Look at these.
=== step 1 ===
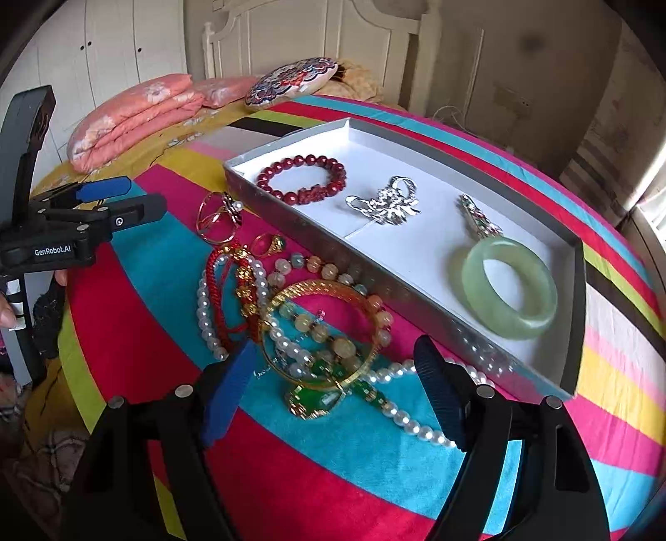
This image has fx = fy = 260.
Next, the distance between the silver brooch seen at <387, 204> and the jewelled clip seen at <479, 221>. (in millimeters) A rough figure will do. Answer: about 79 millimeters
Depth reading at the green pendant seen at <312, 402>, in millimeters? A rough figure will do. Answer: about 108 millimeters
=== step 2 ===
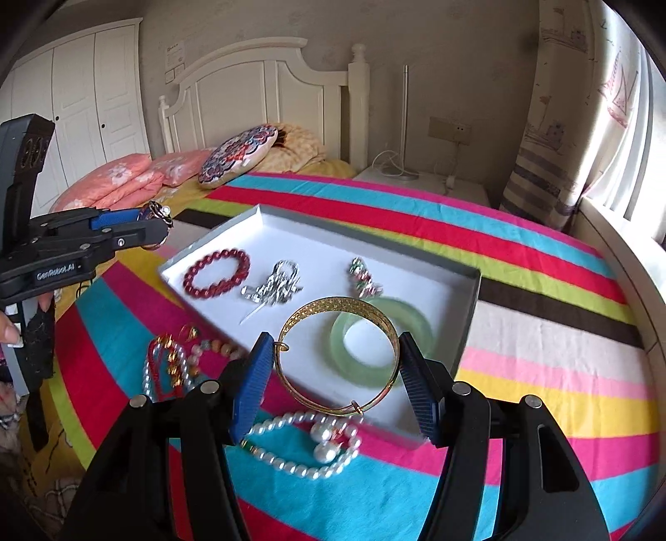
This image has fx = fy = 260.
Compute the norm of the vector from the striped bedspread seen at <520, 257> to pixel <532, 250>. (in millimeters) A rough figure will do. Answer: about 42 millimeters
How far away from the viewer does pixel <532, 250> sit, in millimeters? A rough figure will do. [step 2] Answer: about 297 millimeters
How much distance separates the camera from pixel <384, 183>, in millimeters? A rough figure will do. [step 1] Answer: about 221 millimeters
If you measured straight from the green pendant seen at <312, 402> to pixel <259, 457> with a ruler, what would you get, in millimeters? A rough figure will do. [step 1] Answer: about 39 millimeters
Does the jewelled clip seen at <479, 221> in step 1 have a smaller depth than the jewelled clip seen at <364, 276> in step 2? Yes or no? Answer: yes
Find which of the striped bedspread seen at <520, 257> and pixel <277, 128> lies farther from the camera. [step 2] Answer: pixel <277, 128>
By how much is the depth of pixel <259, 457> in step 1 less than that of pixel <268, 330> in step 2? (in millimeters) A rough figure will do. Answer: 115 millimeters
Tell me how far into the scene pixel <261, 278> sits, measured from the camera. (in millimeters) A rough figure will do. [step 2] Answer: about 259 millimeters
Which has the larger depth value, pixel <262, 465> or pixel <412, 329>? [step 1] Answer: pixel <412, 329>
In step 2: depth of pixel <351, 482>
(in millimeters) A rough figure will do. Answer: about 119 millimeters
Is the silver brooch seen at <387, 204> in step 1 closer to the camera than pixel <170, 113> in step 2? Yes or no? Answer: yes
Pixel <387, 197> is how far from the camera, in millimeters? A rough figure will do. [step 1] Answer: about 187 millimeters
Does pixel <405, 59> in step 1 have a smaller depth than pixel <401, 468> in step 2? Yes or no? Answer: no
